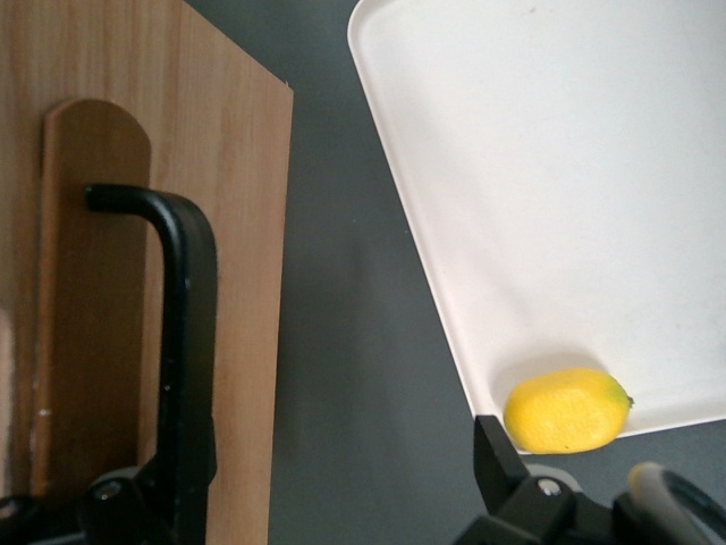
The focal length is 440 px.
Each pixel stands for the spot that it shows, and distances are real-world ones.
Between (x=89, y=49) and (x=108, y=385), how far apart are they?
9.8 centimetres

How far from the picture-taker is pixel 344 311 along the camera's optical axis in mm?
382

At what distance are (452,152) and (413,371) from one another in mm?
180

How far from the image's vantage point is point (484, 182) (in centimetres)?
33.6

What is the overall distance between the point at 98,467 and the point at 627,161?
0.34 m

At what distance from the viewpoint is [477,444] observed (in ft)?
0.43

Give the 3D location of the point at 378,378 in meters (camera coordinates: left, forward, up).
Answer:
(-0.008, 0.374, -0.090)

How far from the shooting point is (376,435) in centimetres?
37.7

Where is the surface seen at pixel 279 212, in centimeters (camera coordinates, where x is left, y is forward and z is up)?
(4.7, 23.2, 3.2)

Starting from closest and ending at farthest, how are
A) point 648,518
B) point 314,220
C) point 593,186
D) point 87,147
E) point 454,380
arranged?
point 648,518 < point 87,147 < point 593,186 < point 454,380 < point 314,220

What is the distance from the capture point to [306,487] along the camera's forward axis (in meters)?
0.40

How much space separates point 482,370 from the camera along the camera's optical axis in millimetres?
342

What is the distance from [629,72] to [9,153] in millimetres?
349

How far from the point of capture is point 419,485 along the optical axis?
0.37m

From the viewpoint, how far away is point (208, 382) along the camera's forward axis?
108mm

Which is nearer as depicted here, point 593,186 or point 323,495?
point 593,186

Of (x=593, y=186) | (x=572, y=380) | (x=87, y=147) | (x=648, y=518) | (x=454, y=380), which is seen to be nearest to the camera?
(x=648, y=518)

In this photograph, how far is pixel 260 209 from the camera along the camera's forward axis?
8.41 inches

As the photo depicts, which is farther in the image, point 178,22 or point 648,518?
point 178,22

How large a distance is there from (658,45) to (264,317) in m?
0.31

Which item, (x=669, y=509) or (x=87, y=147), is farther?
(x=87, y=147)

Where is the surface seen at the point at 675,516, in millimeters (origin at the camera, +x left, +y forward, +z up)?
(-59, 84, -47)

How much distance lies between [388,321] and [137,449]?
24.8 cm
